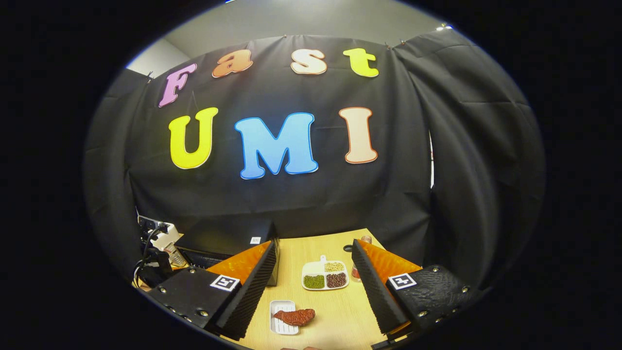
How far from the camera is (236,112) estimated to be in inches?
21.95

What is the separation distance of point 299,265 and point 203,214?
507 millimetres

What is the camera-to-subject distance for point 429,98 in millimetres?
530

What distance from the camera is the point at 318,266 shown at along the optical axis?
18.34 inches

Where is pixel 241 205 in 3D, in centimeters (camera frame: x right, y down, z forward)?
(-30.7, 13.4, 62.3)

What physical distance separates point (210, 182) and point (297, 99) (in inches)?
22.17

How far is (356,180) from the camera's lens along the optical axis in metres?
0.68

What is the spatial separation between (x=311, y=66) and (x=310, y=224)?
0.88 m

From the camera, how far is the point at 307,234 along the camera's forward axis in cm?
69.0

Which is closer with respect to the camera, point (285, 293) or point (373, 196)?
point (285, 293)

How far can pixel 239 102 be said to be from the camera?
0.55m

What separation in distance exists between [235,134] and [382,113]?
68.9 cm

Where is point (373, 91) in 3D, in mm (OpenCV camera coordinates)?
(320, -508, 623)

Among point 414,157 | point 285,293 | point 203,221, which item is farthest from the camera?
point 414,157

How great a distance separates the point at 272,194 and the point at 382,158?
53.7 centimetres

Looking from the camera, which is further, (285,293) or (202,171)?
(202,171)

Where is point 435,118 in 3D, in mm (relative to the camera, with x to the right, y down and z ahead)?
(625, -344, 534)

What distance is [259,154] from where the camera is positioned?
609 millimetres

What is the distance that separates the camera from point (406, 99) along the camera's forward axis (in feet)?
2.01

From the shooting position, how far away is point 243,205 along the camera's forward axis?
0.62 m

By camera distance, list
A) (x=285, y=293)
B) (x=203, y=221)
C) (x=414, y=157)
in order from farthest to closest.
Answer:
(x=414, y=157) > (x=203, y=221) > (x=285, y=293)

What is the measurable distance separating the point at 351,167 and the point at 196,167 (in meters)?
0.70
